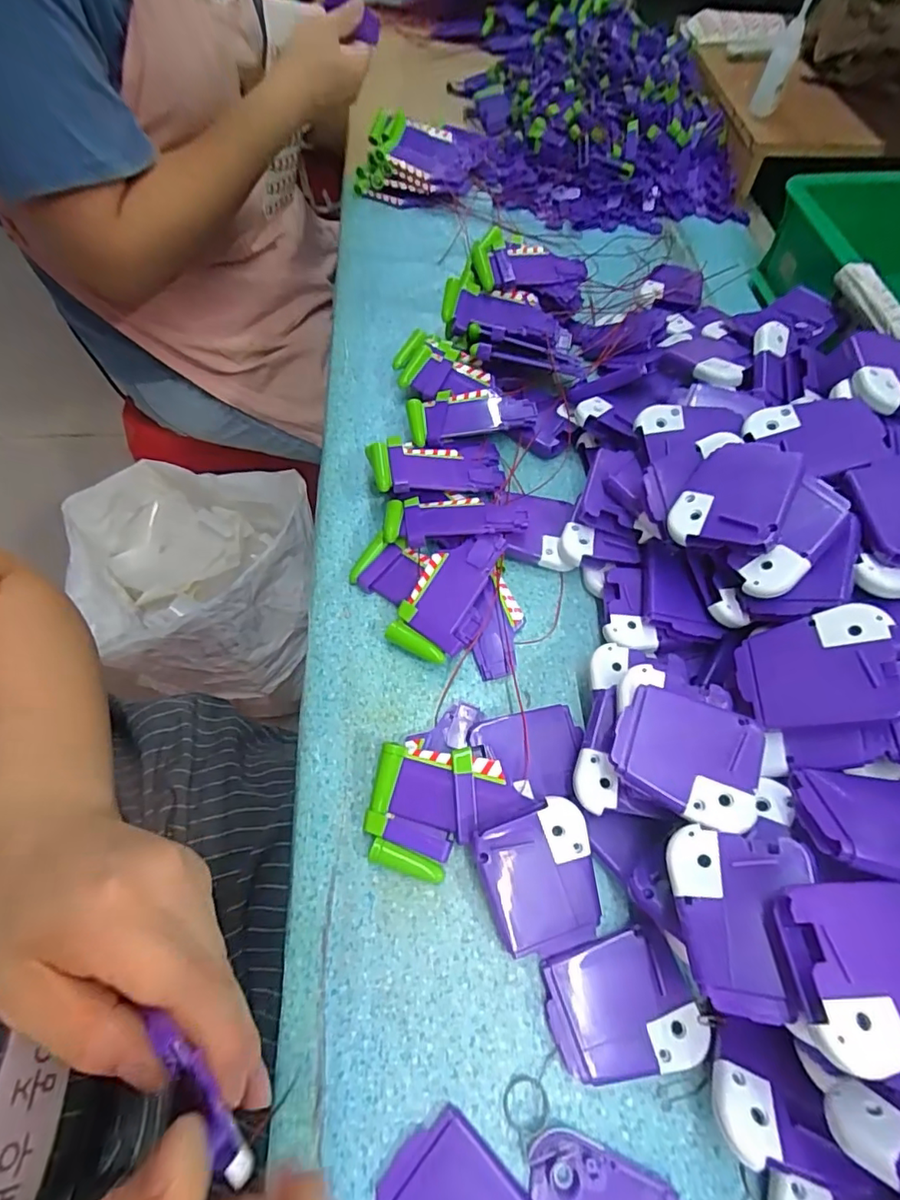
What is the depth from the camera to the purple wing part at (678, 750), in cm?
24.6
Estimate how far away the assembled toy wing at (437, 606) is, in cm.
33.8
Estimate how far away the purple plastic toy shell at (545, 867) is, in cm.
25.7
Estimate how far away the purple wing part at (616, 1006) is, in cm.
24.3
